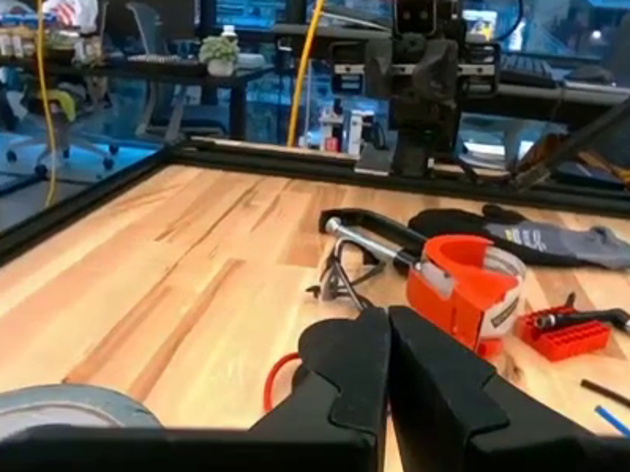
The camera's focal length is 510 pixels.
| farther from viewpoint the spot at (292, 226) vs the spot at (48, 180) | spot at (48, 180) |
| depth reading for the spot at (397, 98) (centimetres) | 59.9 |
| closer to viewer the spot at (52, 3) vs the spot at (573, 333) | spot at (573, 333) |
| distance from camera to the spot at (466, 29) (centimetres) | 55.4 |
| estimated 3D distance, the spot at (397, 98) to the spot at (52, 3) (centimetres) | 296.6 |
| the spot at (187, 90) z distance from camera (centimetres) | 291.8 |
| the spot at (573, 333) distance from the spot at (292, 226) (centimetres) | 31.7 |
